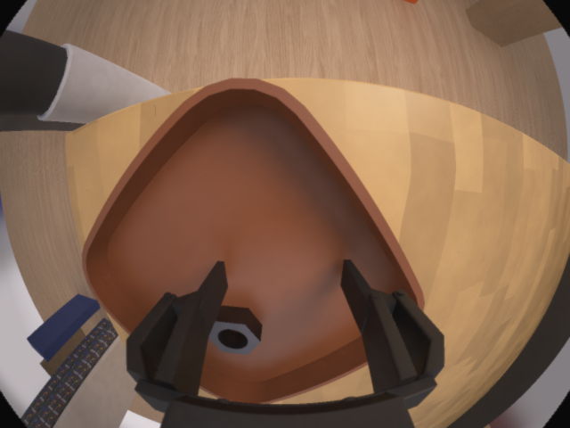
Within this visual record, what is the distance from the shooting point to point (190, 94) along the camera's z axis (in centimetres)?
11.8

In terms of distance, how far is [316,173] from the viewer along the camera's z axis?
0.13 m

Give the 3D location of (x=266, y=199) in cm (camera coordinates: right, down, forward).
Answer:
(-1.2, -0.9, 13.4)

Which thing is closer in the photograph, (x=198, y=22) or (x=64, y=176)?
(x=198, y=22)

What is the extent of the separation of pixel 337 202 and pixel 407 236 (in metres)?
0.07

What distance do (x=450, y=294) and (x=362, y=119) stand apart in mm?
199

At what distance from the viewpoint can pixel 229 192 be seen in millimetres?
132

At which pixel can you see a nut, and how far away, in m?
[240, 323], 0.136 m

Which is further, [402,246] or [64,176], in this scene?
[64,176]

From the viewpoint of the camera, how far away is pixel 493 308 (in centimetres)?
17.8

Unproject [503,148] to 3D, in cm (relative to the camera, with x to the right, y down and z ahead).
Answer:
(23.0, -6.9, 12.4)

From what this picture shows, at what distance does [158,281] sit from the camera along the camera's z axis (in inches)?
5.91

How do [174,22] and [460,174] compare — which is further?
[174,22]

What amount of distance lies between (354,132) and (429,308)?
189 mm

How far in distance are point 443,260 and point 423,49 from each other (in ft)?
4.68

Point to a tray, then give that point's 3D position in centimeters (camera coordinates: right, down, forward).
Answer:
[253, 222], at (-2.1, 0.6, 13.8)

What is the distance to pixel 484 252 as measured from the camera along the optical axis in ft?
0.50

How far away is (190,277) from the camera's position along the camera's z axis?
0.15 metres

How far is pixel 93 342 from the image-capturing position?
0.96 metres
